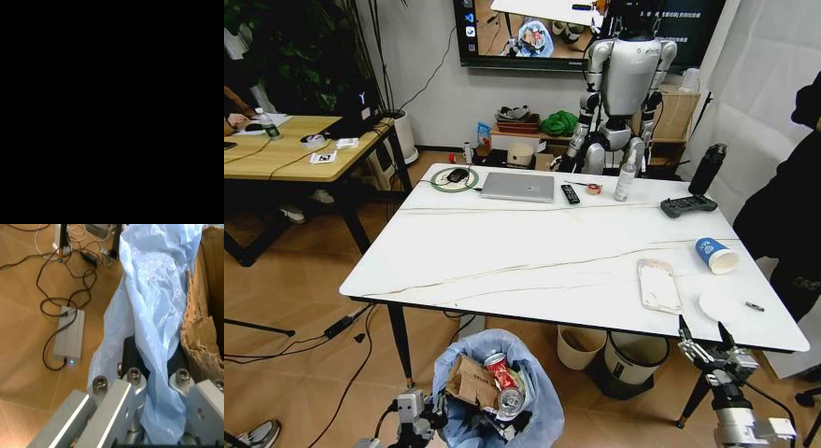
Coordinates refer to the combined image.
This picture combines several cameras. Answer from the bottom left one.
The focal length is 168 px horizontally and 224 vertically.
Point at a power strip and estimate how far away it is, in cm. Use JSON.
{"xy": [68, 335], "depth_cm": 89.5}
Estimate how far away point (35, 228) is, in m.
1.223
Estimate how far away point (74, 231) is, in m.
1.382
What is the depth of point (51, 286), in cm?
105.3
